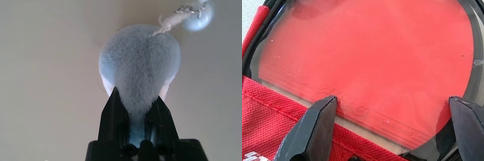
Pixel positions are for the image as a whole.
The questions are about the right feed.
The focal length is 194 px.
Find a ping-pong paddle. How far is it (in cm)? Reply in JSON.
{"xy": [375, 53], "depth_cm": 14.7}
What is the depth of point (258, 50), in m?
0.145
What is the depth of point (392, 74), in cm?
14.1
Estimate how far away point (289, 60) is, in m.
0.143
